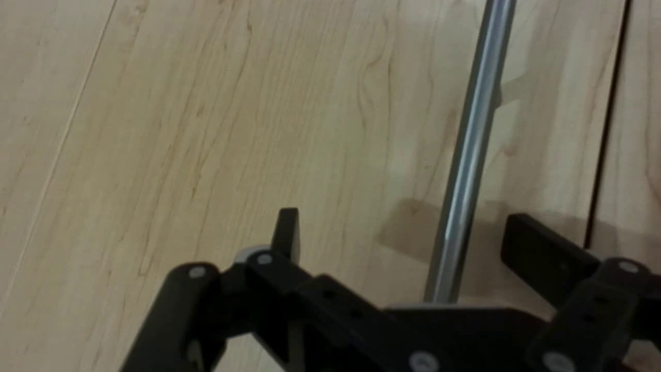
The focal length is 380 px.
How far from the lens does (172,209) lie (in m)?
0.250

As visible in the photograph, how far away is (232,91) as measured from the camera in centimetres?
25.3

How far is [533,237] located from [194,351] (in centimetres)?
11.8

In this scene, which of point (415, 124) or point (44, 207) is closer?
point (415, 124)

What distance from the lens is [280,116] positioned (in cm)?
22.9

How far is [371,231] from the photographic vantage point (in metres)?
0.186

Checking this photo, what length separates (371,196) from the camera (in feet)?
0.626

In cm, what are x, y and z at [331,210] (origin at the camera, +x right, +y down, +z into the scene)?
(-0.1, 1.2, 19.9)

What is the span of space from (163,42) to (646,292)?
0.328m

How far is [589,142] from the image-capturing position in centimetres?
15.5

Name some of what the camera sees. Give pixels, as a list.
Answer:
- steel handle [467, 170]

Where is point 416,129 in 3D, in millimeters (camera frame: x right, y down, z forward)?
(42, -28, 189)

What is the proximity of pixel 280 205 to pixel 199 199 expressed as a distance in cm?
6.3

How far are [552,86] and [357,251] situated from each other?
0.116 meters

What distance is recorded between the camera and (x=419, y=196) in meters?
0.180

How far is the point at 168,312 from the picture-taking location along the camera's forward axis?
0.297 feet

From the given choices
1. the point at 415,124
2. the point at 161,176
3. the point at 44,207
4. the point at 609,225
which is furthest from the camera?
the point at 44,207

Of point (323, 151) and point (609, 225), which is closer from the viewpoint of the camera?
point (609, 225)
